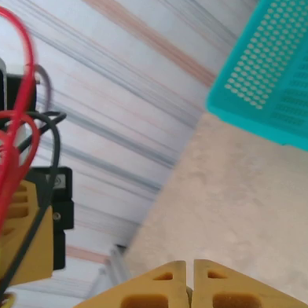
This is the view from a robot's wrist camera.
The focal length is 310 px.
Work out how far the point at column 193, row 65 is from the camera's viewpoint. 0.722 metres
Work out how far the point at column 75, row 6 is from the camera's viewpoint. 0.609 metres
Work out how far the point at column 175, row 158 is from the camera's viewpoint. 0.783 metres
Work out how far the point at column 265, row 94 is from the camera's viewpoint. 0.513 metres
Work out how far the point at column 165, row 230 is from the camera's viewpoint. 0.644 metres
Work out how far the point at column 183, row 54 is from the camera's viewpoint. 0.706 metres
